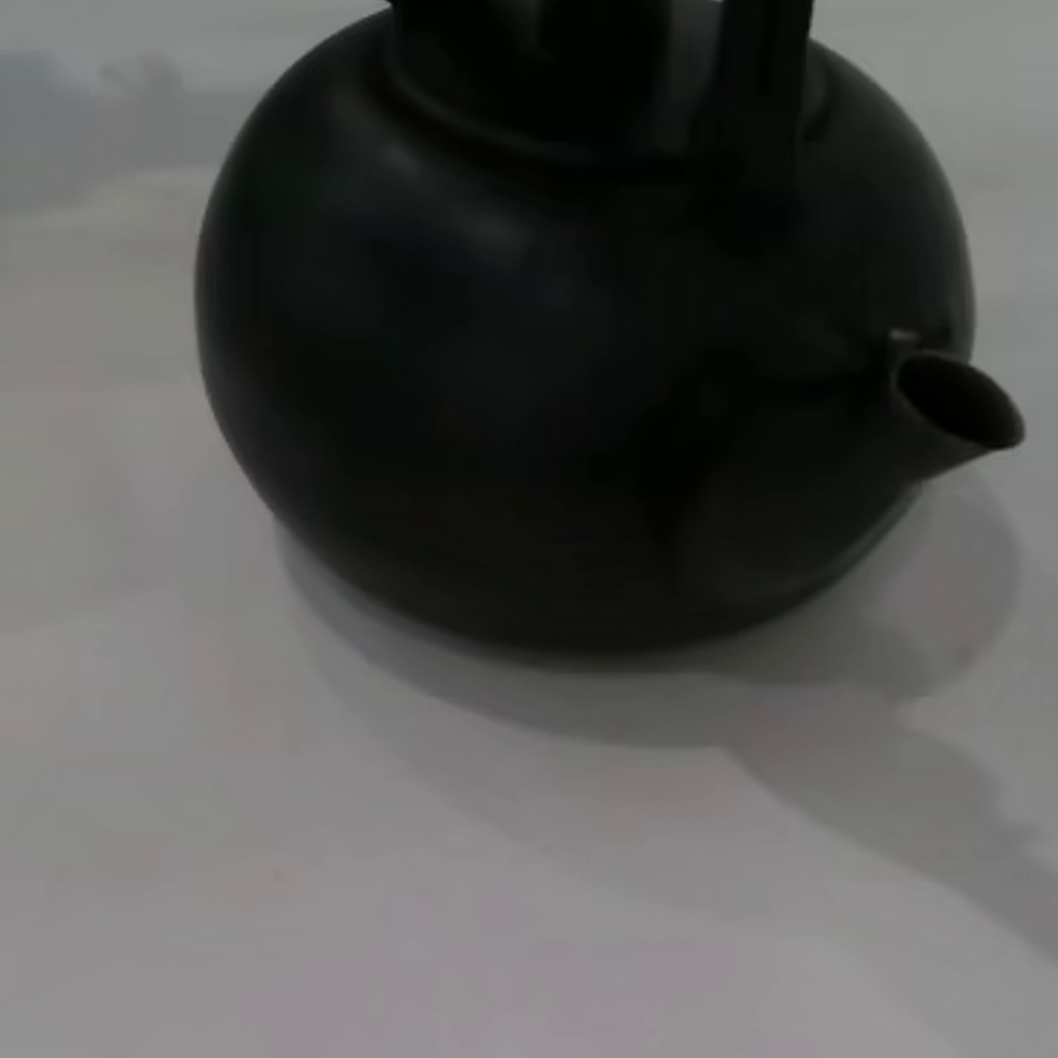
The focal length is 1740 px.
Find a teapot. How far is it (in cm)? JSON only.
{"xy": [588, 296], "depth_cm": 24.3}
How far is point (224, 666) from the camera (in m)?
0.287
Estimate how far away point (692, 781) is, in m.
0.274
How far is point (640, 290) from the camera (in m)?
0.242
